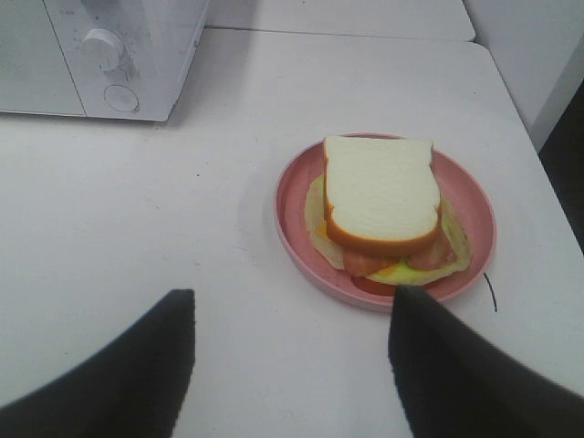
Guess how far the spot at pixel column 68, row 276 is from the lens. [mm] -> I'd estimate 404 mm.
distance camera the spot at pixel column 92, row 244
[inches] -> It's 16.8 in away.
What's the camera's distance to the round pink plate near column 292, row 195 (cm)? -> The depth is 44.8 cm.
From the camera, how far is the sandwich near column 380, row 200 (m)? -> 0.400 m from the camera.
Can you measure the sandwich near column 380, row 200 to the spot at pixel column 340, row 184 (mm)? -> Around 38 mm.
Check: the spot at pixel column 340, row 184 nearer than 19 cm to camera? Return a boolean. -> False
